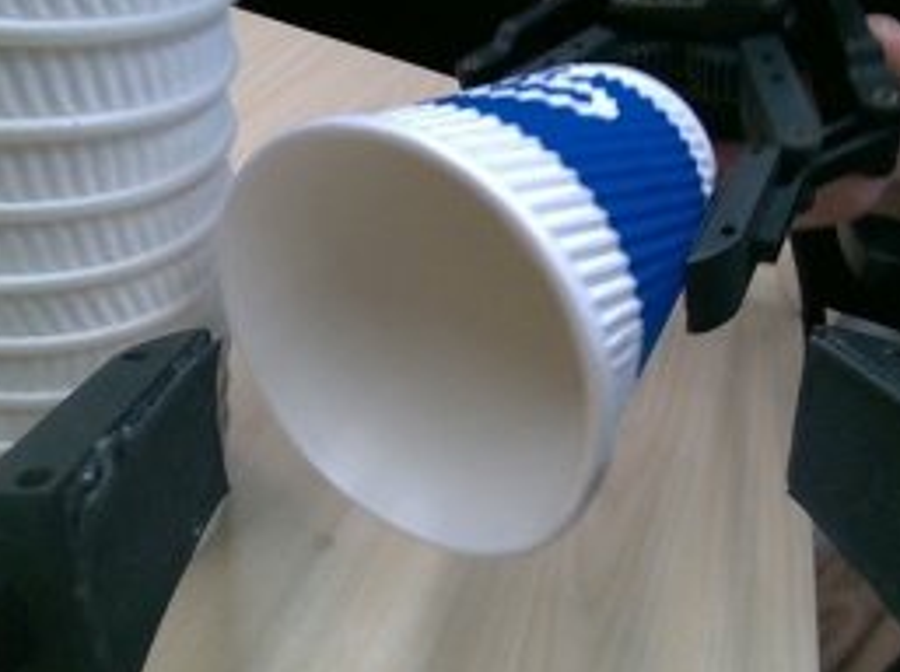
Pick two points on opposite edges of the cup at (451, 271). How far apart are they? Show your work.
Real size: about 7.0 cm
Endpoints: (239, 181), (645, 354)
Size in the image = sqrt((645 - 239)^2 + (354 - 181)^2) = 441 px
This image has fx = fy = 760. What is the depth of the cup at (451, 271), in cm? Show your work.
Depth = focal length * real size / size in the image = 760 * 7.0 / 441 = 12.1 cm
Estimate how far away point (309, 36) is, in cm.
56.5
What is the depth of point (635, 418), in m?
0.30
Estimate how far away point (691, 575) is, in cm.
24.7
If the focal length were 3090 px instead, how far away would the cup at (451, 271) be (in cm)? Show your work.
Depth = focal length * real size / size in the image = 3090 * 7.0 / 441 = 49.0 cm
